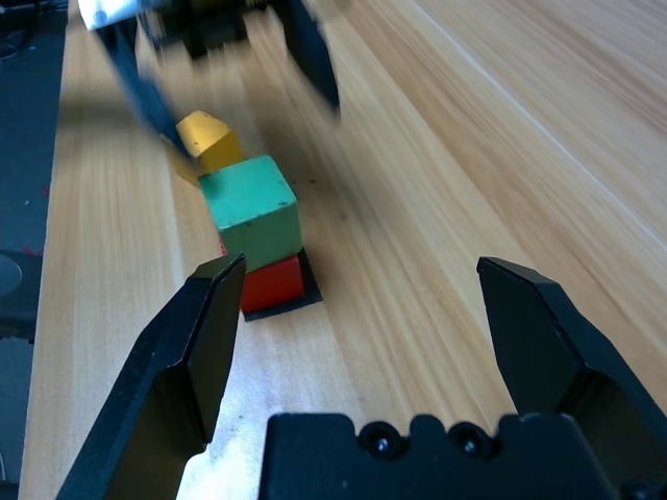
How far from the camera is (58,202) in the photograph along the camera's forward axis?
1.038 ft

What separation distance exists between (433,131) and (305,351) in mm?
215

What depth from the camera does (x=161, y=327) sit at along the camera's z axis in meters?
0.087

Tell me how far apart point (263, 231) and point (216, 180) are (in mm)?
39

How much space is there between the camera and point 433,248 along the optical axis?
0.895 feet

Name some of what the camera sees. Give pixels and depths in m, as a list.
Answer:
- red block (273, 283): 0.238 m

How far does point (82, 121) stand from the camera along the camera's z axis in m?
0.376

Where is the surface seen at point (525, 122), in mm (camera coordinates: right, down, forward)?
(165, -106, 342)

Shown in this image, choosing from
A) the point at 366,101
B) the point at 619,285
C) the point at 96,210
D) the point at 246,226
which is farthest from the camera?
the point at 366,101

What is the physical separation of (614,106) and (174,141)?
352 millimetres

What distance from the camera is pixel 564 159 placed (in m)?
0.311

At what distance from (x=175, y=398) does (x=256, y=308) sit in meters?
0.169

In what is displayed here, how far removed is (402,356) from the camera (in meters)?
0.231

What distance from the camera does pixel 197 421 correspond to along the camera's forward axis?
0.292 feet

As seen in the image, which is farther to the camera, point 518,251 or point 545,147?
point 545,147

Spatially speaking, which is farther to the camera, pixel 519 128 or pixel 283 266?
pixel 519 128

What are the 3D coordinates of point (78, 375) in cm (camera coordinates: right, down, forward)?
(-14.4, 7.3, 23.5)

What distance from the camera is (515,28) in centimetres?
43.2
